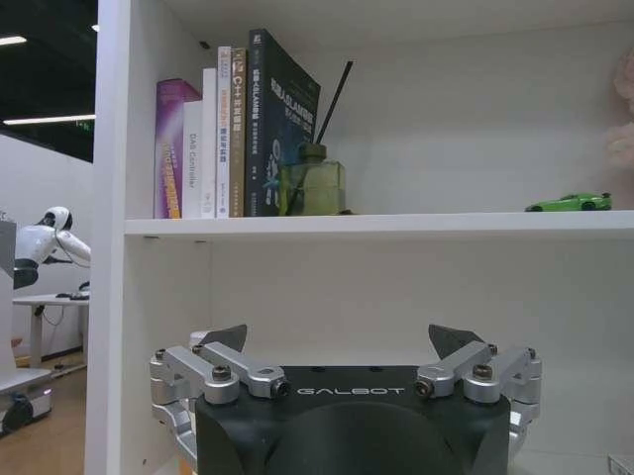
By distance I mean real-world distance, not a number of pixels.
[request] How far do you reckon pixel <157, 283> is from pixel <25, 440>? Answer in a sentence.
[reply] Pixel <25, 440> lies at a distance from pixel <157, 283> of about 241.8 cm.
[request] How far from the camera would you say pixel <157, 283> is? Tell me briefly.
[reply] The photo places pixel <157, 283> at a depth of 54.5 cm.
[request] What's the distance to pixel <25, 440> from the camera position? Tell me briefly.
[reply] The z-distance from the camera to pixel <25, 440> is 218.6 cm.
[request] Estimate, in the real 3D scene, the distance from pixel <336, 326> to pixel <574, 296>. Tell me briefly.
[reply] The distance from pixel <336, 326> to pixel <574, 296> is 37.5 cm.
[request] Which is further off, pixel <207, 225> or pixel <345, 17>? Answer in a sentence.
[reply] Measured from the camera, the farther of pixel <207, 225> and pixel <345, 17> is pixel <345, 17>.
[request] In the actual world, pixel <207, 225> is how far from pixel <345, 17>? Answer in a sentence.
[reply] A straight line from pixel <207, 225> to pixel <345, 17> would be 38.9 cm long.
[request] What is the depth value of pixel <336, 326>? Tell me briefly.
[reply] The depth of pixel <336, 326> is 66.2 cm.
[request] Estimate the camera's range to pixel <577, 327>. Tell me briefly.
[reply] Pixel <577, 327> sits 59.4 cm from the camera.
